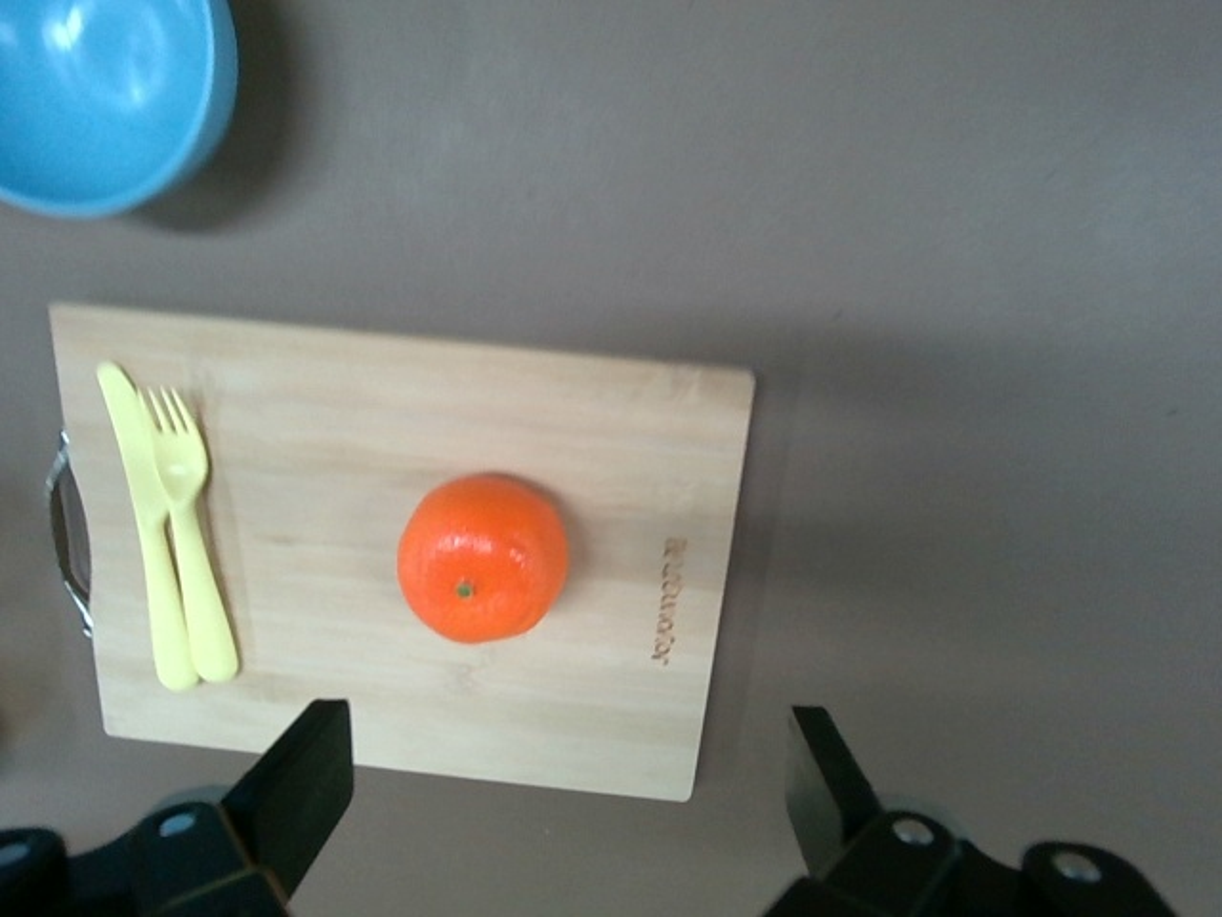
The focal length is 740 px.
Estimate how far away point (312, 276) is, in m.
0.34
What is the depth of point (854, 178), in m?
0.33
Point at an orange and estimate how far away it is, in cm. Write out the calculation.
Position in the image: (482, 545)
Endpoints: (398, 558), (568, 558)
Size in pixels = 568 − 398 = 170 px
Actual size ≈ 7.4 cm
Depth = focal length × actual size / size in pixels = 740 × 7.4 / 170 = 32.2 cm
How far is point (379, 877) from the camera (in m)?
0.45
